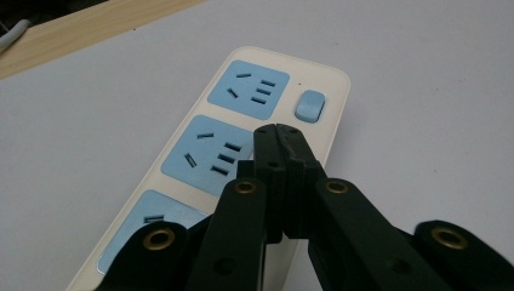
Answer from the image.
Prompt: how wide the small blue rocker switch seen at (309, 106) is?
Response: approx. 11 millimetres

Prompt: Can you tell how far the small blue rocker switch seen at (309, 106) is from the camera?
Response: approx. 127 millimetres

